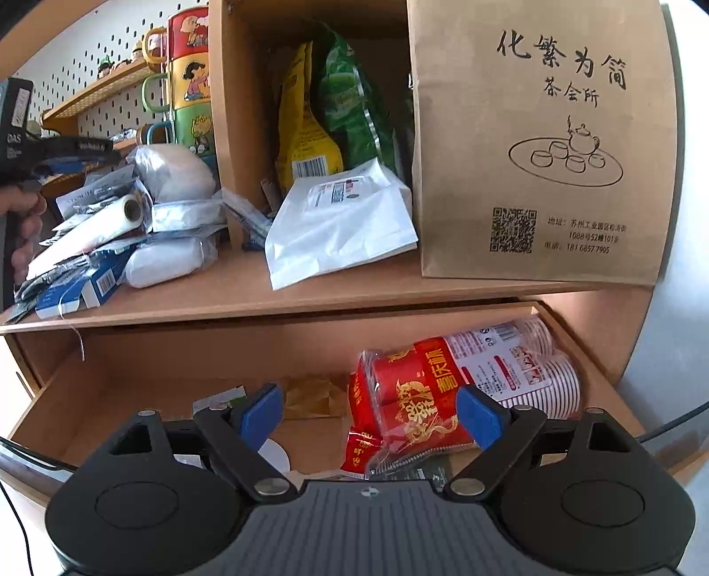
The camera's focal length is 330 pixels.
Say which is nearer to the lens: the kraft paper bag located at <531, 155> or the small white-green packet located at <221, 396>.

The kraft paper bag

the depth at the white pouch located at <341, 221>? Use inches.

8.2 inches

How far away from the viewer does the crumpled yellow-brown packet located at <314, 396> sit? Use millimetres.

400 millimetres

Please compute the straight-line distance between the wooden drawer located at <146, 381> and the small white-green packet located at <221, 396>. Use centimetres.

15.4 centimetres

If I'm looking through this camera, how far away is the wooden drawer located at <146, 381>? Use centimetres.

42.8 centimetres

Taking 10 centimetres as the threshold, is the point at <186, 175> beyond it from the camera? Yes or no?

Yes

